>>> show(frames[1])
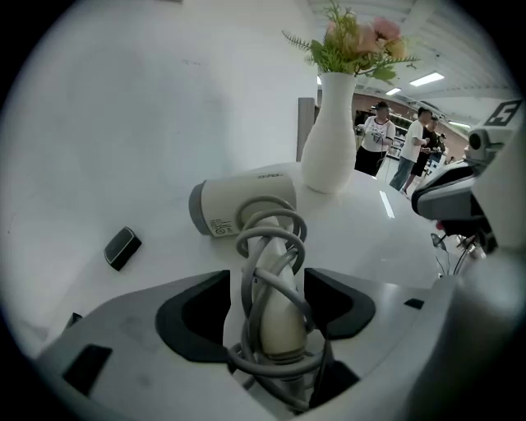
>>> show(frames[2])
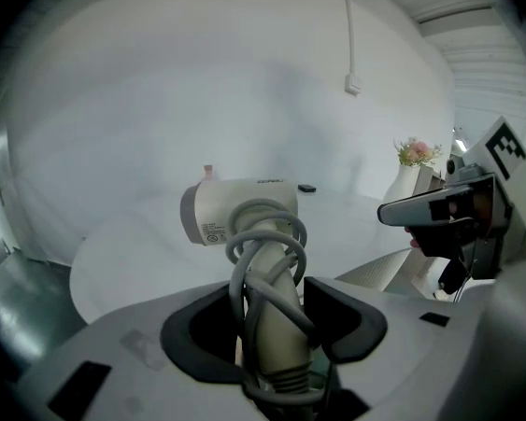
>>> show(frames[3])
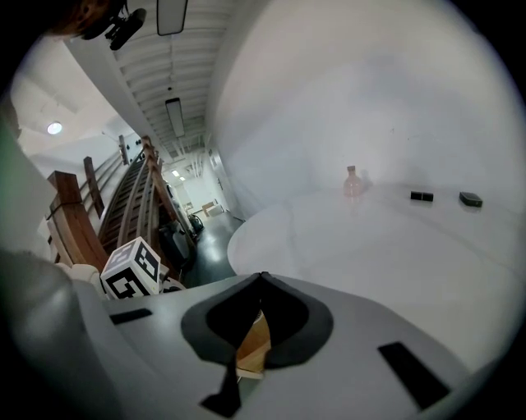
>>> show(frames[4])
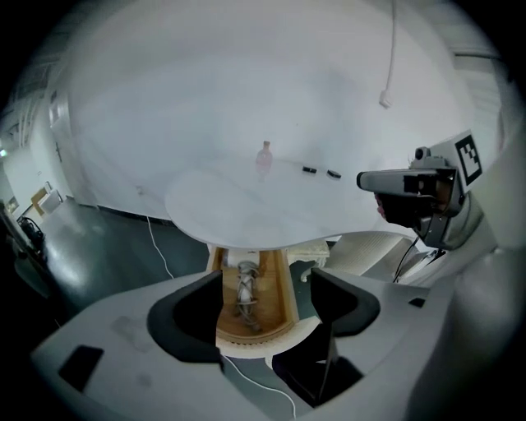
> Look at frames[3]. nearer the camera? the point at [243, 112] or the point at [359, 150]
the point at [359, 150]
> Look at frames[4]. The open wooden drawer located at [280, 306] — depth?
31.3 cm
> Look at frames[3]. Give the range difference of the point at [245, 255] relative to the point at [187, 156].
-287.6 cm
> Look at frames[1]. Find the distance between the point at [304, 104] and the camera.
79.1 cm
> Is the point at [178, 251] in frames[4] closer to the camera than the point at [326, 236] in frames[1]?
no
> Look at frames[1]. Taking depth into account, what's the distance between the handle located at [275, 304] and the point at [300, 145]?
119.0 cm
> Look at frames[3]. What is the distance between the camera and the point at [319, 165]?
63.4 cm
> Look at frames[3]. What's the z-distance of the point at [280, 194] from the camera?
108.0 cm
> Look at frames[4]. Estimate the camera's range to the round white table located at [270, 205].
31.6 cm
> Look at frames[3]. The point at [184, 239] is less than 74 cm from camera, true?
no
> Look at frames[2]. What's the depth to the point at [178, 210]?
38.5 cm
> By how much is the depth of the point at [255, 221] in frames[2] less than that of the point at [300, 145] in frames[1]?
90.3 cm
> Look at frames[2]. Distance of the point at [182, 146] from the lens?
53.7 cm
